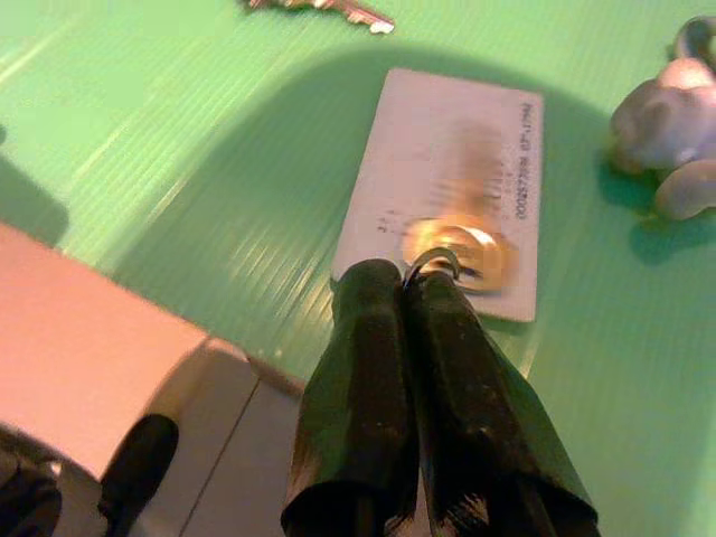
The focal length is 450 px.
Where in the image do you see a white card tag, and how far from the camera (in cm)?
(446, 167), 12.3 cm

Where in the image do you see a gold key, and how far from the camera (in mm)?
(457, 247), 111 mm

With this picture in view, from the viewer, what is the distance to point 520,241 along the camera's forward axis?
113 mm

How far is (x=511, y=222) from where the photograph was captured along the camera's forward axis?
0.12 meters

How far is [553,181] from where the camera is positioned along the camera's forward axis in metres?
0.13

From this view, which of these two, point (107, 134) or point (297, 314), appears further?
point (107, 134)

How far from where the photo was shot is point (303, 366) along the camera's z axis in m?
0.10

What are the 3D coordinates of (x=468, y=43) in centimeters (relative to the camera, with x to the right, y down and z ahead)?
(3.8, -7.6, 15.7)

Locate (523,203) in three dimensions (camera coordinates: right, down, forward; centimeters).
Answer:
(4.3, -1.6, 11.8)

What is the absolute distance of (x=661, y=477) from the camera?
97 mm

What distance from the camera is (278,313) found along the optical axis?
111 mm

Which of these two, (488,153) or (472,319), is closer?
(472,319)

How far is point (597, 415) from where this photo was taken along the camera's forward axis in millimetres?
103

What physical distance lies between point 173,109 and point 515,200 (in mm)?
106

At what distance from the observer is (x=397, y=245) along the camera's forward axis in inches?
4.46

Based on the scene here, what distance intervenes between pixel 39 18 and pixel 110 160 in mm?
69

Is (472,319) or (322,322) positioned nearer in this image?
(472,319)

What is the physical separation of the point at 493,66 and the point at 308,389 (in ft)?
0.43

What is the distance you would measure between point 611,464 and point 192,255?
0.11 m
